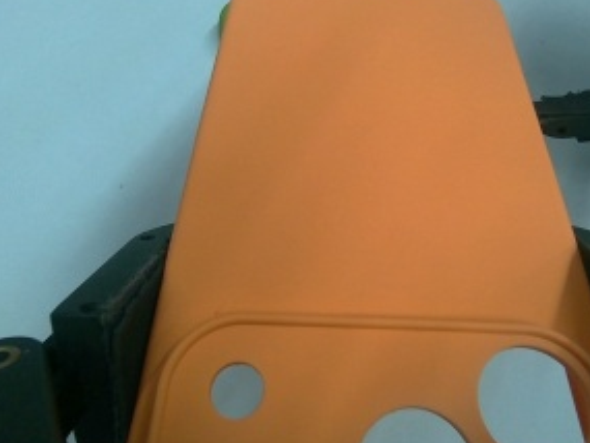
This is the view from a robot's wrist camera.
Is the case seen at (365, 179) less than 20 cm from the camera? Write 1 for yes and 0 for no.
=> 1
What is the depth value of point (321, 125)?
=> 8.9 cm
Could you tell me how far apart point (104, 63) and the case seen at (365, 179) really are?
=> 17.4 cm
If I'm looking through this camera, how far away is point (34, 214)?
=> 17.7 cm
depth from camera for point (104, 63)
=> 21.0 cm
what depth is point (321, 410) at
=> 6.4 cm
